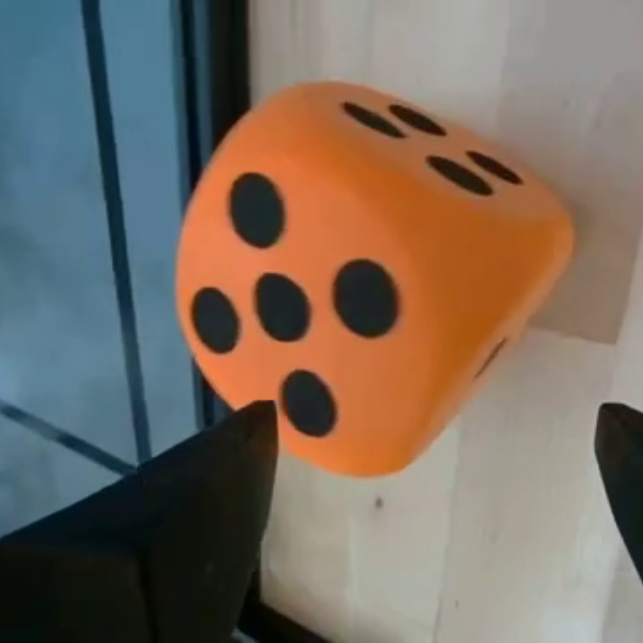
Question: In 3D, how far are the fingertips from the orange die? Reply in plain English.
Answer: roughly 1.7 inches

